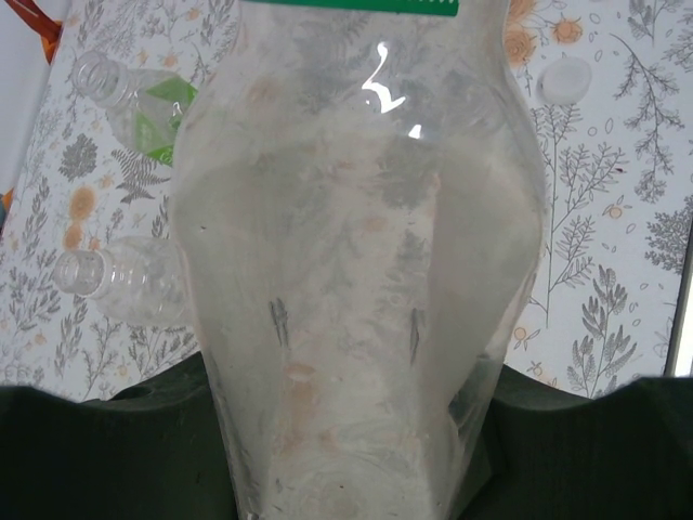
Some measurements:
(1) Let me know the depth of the white cap at pixel x=565, y=79. Give it in centimetres. Roughly is fine.
Solution: The depth is 32 centimeters.
(2) What depth would a depth sensor at the camera report for point x=554, y=65? Give it in centimetres. Roughly is fine.
Solution: Point x=554, y=65 sits about 32 centimeters away.
(3) What's the distance to point x=566, y=137 from the camera position? Give it in centimetres. Roughly is fine.
Solution: That's 31 centimeters.
(4) Please compare point x=101, y=217 and point x=648, y=300 and say which is nearer to the camera.
Solution: Point x=648, y=300, it seems.
(5) What's the distance between the white cap at pixel x=565, y=79 and point x=566, y=137? Give it in centimetres. Roughly is fine.
Solution: Around 5 centimeters, point to point.
(6) Point x=108, y=239 or point x=585, y=320: which one is farther away from the camera?
Solution: Point x=108, y=239 is farther.
